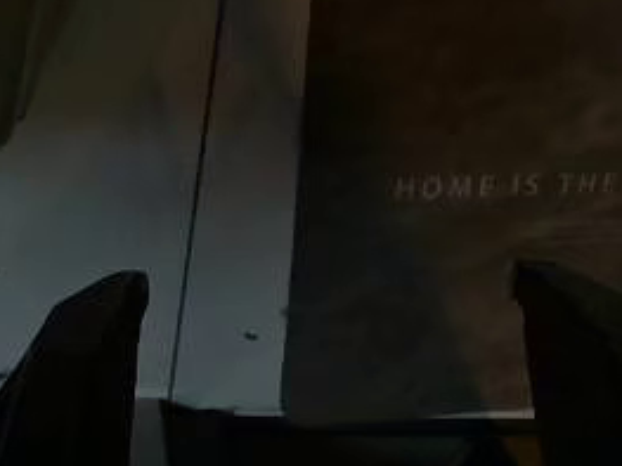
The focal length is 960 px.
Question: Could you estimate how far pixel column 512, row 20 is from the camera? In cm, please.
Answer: 63.6 cm

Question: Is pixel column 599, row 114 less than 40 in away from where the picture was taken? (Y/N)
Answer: Y

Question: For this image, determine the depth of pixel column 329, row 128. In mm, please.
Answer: 645 mm

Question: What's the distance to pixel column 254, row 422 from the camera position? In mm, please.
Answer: 736 mm

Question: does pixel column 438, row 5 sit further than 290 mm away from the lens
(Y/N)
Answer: Y

